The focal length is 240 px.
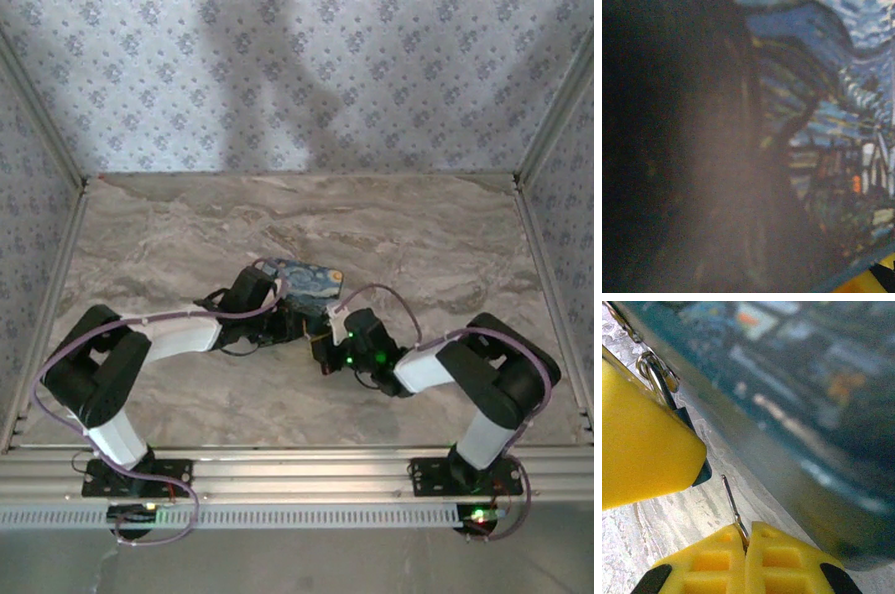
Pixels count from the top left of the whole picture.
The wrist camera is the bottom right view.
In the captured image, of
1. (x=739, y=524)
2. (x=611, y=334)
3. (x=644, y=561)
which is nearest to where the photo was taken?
(x=739, y=524)

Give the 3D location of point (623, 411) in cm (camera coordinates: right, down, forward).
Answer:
(-2.7, -0.8, 5.1)

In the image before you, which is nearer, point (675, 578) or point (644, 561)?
point (675, 578)

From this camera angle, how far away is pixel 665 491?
0.069 metres

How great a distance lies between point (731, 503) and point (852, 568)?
5.6cm

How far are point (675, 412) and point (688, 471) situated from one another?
0.019 m

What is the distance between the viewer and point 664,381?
82mm

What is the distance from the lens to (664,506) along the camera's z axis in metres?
0.128

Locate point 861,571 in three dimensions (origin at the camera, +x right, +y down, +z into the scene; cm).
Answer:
(4.0, 4.4, 8.5)

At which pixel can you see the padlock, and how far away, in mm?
(702, 473), 80 mm

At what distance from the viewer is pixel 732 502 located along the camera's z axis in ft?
0.368

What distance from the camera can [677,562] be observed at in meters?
0.065

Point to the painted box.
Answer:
[821, 392]

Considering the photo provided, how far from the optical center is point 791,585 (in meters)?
0.060

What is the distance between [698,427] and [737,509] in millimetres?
57

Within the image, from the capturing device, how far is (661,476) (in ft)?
0.214

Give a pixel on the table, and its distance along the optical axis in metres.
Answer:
[613,544], 0.130 metres

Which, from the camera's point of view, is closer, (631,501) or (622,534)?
(631,501)

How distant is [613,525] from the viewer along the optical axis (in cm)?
13.6

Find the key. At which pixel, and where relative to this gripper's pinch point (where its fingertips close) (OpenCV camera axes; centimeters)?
(733, 503), offset (-0.6, -0.9, 1.9)

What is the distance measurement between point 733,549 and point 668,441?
1.47 inches
